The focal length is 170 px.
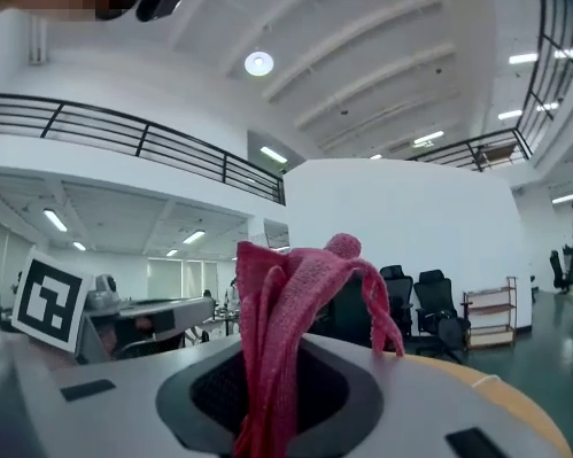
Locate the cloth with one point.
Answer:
(279, 324)

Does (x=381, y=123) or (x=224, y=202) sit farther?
(x=381, y=123)

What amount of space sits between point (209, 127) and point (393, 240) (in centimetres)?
375.6

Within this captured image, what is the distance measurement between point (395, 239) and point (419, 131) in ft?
18.148

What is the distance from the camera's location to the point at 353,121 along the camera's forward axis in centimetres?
505.5

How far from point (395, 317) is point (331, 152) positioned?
6.036 metres

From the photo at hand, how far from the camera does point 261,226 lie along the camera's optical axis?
3079 millimetres

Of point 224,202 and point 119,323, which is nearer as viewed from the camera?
point 119,323

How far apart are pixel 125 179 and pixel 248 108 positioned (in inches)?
132.18

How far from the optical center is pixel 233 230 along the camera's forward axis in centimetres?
401.5

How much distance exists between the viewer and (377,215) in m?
2.520

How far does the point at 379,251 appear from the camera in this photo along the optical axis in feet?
7.888

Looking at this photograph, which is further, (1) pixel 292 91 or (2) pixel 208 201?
(1) pixel 292 91

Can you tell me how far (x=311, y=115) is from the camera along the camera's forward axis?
474.5 centimetres

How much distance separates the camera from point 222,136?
3.171 metres

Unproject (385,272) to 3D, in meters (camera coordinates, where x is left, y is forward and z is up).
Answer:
(-1.217, 1.941, -0.513)

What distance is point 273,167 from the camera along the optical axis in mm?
5806

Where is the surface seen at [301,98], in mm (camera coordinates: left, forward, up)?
(-466, 4380, 3729)
